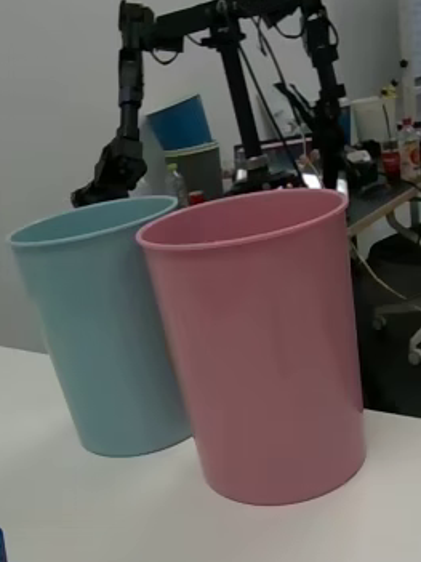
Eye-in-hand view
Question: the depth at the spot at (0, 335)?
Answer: approximately 5.9 ft

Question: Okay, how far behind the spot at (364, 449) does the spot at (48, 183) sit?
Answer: approximately 4.6 ft

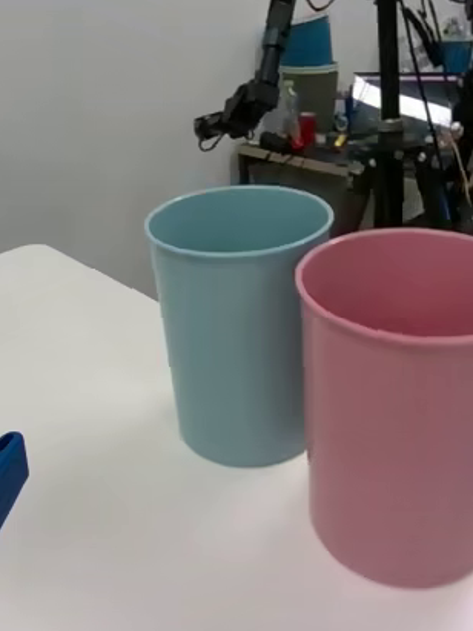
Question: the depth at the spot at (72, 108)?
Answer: approximately 5.2 ft

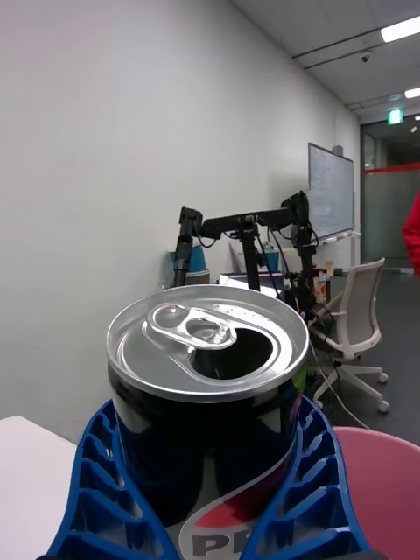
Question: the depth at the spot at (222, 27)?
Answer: approximately 8.1 ft

